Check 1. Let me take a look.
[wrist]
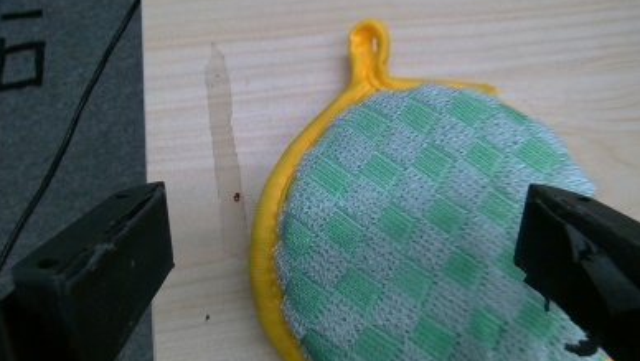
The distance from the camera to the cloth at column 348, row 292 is 4.1 inches.
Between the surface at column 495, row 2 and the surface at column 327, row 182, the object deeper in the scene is the surface at column 495, row 2.
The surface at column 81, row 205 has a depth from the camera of 30.8 inches.
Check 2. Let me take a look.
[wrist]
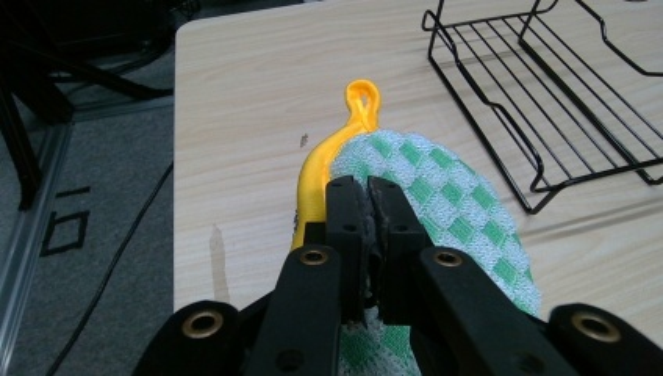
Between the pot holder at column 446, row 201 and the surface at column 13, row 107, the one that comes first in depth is the pot holder at column 446, row 201.
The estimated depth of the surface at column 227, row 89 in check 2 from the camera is 13.2 inches.
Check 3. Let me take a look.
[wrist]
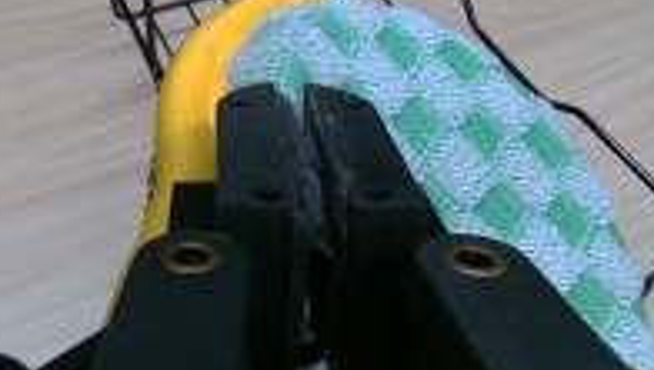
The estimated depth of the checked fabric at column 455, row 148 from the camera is 5.3 inches.
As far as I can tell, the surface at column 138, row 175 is 12.1 inches from the camera.
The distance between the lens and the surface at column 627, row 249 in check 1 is 2.5 inches.
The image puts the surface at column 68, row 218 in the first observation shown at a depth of 30.5 inches.
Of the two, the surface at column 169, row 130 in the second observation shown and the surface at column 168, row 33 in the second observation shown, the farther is the surface at column 168, row 33 in the second observation shown.
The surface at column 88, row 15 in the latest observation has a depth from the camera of 14.1 inches.
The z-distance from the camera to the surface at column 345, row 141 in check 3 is 3.7 inches.
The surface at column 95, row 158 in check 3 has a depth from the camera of 12.1 inches.
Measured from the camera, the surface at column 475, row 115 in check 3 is 5.6 inches away.
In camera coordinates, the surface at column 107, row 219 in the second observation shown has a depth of 40.1 inches.
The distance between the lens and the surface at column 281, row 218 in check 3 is 3.1 inches.
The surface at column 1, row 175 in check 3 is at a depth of 11.7 inches.
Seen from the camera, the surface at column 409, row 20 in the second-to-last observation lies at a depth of 15.6 inches.
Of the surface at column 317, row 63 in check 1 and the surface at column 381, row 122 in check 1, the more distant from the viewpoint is the surface at column 317, row 63 in check 1.
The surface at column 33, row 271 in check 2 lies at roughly 36.7 inches from the camera.
